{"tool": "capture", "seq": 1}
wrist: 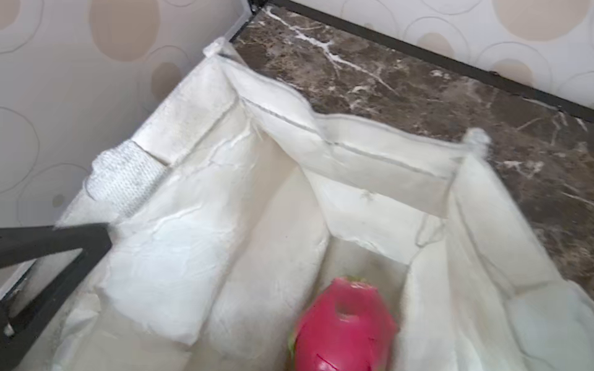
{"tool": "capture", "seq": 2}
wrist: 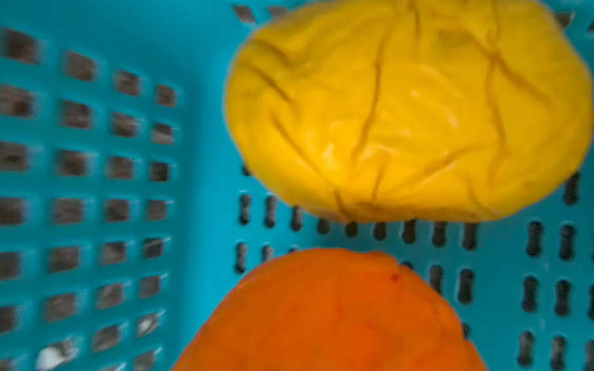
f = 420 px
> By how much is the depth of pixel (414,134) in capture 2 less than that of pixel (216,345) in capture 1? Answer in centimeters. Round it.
28 centimeters
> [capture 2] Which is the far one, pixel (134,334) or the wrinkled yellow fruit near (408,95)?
pixel (134,334)
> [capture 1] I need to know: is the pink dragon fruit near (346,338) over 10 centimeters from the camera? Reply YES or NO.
YES
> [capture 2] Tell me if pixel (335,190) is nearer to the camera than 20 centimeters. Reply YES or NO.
YES
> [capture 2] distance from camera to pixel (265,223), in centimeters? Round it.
14 centimeters
